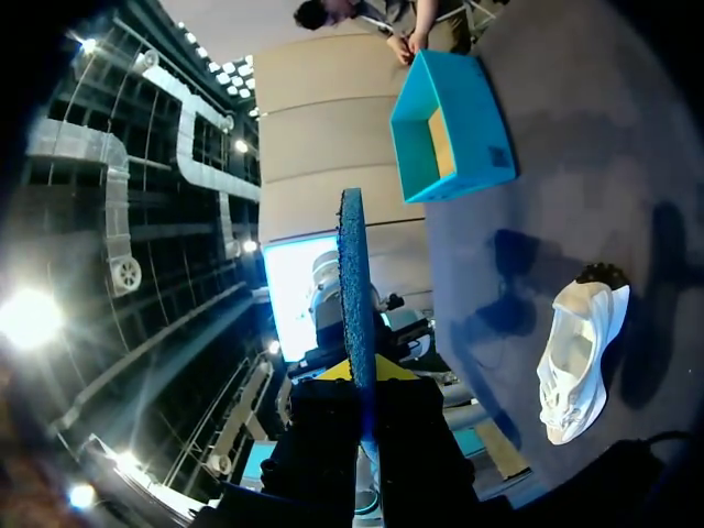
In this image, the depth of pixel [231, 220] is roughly 5.2m.
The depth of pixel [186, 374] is 3.2m.
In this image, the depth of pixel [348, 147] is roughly 2.0m.
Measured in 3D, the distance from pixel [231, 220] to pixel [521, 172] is 6.3m.
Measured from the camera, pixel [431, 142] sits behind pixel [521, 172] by 0.3m.
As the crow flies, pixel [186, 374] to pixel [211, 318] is 1.5m.
